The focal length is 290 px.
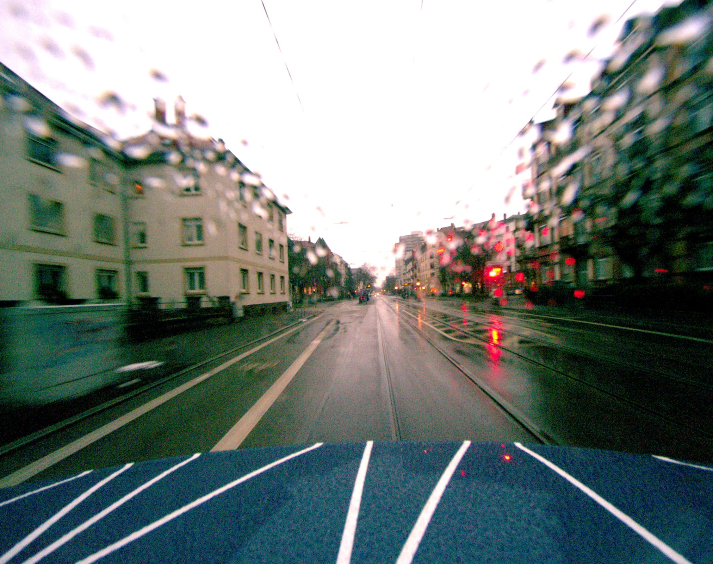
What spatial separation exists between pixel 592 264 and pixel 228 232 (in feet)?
88.4

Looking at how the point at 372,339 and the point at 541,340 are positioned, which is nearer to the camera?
the point at 541,340

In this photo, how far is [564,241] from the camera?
24.0m

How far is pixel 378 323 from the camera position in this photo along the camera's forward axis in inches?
602

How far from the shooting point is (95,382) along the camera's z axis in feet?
17.1

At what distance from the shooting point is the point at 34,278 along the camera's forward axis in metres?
13.2

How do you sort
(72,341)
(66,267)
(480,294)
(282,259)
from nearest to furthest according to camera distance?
1. (72,341)
2. (66,267)
3. (282,259)
4. (480,294)

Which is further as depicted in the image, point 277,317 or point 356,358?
point 277,317

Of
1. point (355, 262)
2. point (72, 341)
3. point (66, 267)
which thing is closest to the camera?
point (72, 341)

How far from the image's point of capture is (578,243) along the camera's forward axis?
2241 centimetres

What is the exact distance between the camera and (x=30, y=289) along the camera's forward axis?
13089 mm

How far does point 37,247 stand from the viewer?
13503mm

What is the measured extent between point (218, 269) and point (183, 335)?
565 centimetres

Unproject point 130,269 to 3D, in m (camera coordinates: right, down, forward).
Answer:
(-13.59, -0.67, 18.20)

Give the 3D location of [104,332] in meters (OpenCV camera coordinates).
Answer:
(-4.59, 0.95, 5.48)

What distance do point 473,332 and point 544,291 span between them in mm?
15502

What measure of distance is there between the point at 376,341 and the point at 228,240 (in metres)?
12.5

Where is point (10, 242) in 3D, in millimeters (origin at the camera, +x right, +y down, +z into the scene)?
(-14013, -1555, 12586)

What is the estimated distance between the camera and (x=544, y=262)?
28.7 meters

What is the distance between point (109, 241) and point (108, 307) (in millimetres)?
3699

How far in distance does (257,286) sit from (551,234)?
89.2 ft

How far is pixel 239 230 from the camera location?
1975cm

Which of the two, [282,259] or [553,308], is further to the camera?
[282,259]
